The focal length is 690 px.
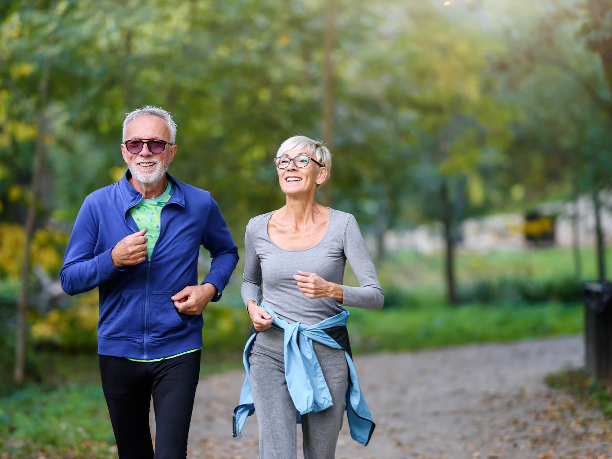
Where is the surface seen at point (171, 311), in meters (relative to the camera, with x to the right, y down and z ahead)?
(-0.62, 0.38, 3.17)

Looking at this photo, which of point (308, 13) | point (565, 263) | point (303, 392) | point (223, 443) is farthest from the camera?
point (565, 263)

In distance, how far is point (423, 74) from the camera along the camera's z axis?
1351 cm

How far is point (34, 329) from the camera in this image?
10.8 m

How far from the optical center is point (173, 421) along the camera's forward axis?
3128 mm

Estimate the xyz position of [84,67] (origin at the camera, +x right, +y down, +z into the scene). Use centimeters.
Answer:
(-325, -237, 1002)

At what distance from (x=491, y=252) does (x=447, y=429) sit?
2015 centimetres

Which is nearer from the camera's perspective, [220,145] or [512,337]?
[220,145]

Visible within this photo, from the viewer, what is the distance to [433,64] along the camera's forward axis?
13029 mm

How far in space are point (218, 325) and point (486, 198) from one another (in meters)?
11.3

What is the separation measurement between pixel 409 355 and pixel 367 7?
6569 millimetres

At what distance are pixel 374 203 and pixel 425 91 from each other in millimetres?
9465

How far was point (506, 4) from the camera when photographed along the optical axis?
13438 mm

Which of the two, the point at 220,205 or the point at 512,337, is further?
the point at 512,337

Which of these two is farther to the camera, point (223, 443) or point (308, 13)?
point (308, 13)

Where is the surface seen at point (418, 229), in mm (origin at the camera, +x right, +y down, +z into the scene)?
(4569, 7, 28009)

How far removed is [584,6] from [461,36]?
7269 mm

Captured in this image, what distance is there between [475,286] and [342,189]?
9649mm

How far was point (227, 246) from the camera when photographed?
361 cm

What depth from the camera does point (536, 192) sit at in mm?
21352

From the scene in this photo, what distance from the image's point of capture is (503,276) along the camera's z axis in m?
22.1

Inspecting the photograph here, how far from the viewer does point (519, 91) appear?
57.7 ft

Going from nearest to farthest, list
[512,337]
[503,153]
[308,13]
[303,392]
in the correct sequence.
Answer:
[303,392] < [308,13] < [512,337] < [503,153]
